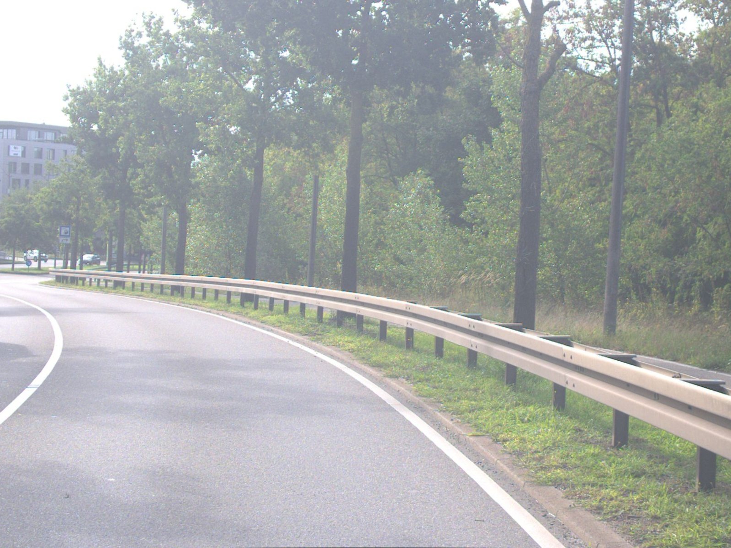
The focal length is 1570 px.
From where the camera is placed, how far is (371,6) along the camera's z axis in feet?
93.8

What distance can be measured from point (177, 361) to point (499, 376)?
562 centimetres

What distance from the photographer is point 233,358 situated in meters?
20.9

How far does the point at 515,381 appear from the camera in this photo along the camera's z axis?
50.8 feet

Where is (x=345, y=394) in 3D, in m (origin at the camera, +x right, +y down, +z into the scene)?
(-0.20, 1.22, 15.90)

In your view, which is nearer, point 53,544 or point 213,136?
point 53,544

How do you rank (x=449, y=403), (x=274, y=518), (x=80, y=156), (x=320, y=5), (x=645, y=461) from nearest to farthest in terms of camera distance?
(x=274, y=518), (x=645, y=461), (x=449, y=403), (x=320, y=5), (x=80, y=156)

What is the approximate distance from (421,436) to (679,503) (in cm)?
407

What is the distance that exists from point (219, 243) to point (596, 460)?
6391 cm

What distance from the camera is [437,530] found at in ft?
28.0

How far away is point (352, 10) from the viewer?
27.6 meters

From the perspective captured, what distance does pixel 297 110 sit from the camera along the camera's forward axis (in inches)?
1615

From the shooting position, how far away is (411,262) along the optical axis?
4997cm

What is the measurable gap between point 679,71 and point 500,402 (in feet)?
111

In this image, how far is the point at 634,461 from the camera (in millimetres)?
10383

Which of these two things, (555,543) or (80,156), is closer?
(555,543)

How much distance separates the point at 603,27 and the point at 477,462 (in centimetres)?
3766

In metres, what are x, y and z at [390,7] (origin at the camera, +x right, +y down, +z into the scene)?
(0.50, -5.27, 31.17)

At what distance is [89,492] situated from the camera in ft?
32.3

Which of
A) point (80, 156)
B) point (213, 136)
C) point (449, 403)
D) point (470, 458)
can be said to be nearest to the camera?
point (470, 458)

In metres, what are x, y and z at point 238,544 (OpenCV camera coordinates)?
(-0.65, 1.37, 8.02)

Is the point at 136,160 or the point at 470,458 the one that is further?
the point at 136,160

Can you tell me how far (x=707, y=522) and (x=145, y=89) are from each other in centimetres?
4536
